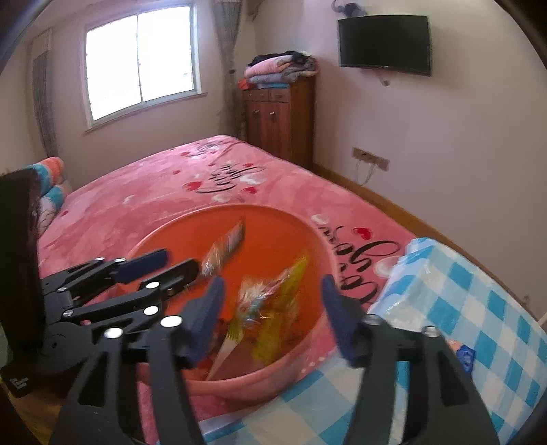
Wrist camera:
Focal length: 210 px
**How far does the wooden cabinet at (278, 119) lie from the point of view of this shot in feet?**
5.9

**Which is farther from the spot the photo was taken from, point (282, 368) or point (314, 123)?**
point (314, 123)

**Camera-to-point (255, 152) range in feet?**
3.6

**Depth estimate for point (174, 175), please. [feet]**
3.1

